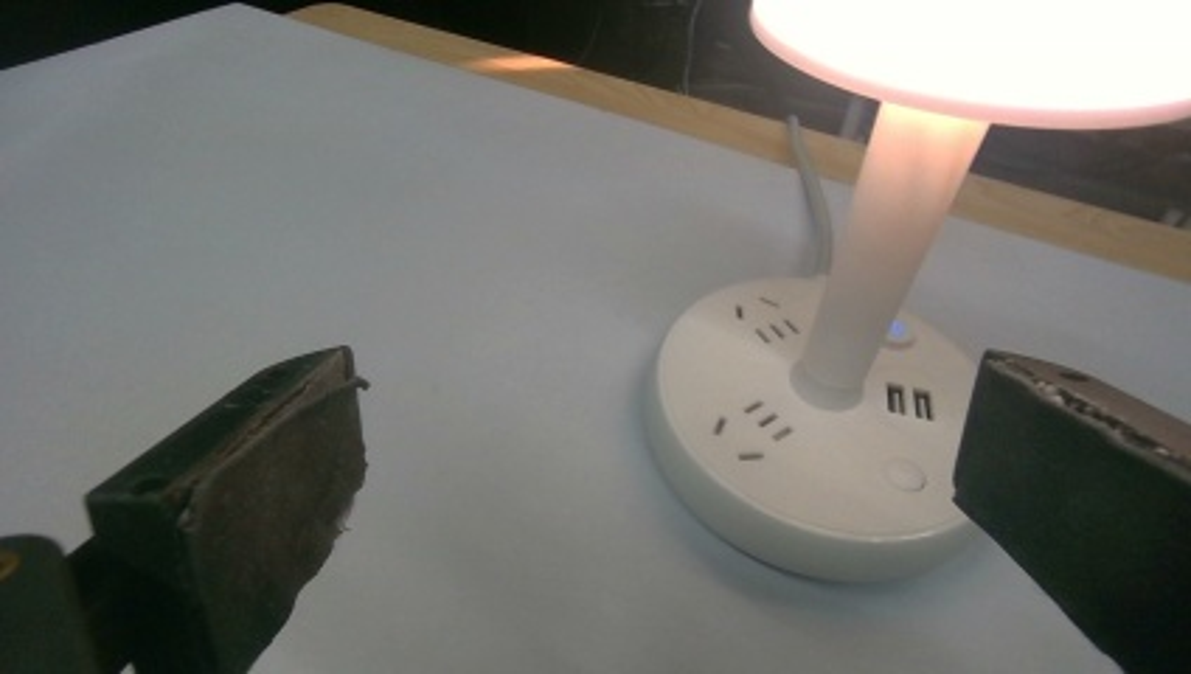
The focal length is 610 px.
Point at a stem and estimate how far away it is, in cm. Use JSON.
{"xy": [886, 226], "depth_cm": 15.0}
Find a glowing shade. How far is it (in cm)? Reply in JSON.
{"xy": [984, 49], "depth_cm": 11.3}
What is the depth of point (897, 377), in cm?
20.9
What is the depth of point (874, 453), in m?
0.186
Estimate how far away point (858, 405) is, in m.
0.199
